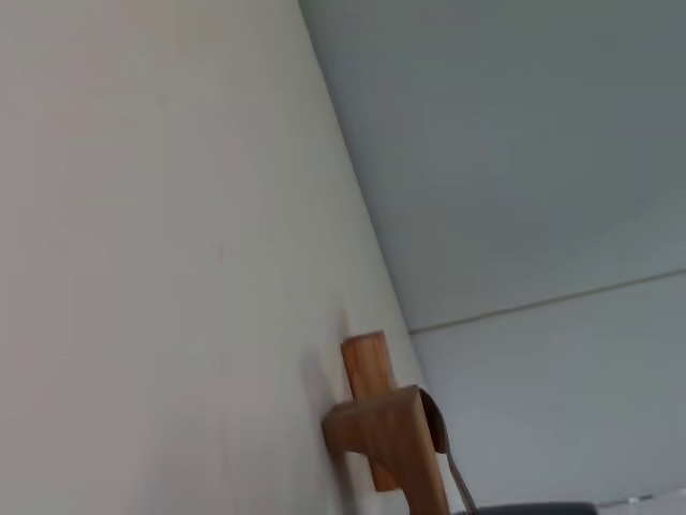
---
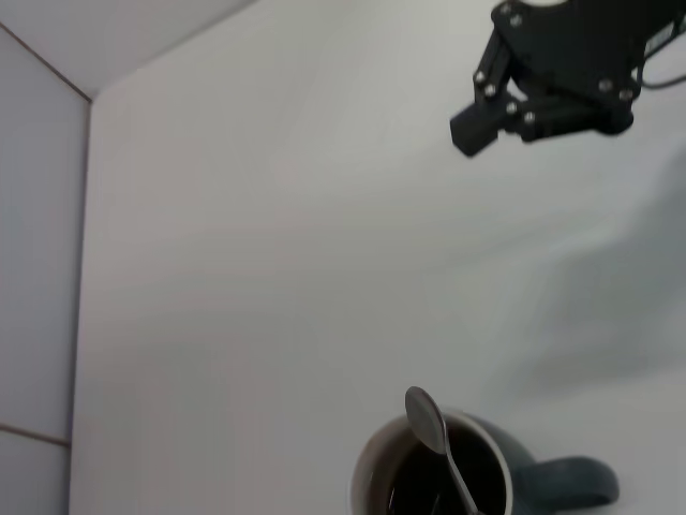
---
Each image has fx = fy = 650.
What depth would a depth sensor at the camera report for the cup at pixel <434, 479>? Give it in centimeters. 36.1 centimeters.
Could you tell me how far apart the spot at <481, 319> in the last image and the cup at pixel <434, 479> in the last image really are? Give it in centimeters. 11.0 centimeters.
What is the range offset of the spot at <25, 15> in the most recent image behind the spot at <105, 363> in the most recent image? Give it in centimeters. 9.1 centimeters.
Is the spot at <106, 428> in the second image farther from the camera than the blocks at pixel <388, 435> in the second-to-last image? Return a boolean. True
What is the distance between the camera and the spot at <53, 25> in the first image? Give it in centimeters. 10.2 centimeters.
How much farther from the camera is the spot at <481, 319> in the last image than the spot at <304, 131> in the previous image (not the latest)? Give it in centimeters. 9.7 centimeters.
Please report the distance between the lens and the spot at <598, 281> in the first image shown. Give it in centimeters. 61.3 centimeters.
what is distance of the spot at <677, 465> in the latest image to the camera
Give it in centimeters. 34.1 centimeters.
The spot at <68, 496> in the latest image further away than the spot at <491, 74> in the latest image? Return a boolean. True
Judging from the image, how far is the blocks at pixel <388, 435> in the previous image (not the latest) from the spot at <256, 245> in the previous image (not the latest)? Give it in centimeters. 6.8 centimeters.
